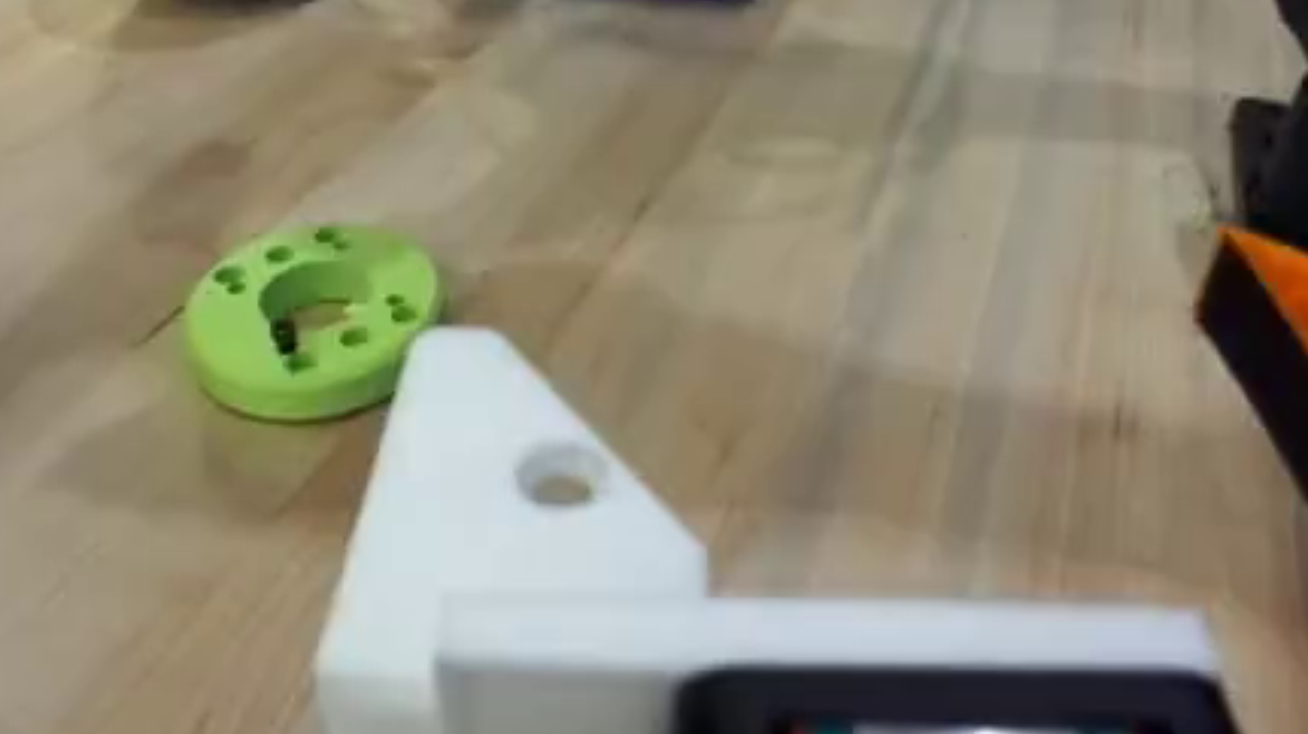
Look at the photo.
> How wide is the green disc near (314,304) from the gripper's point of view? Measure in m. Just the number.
0.082
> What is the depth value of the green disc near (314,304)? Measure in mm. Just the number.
411
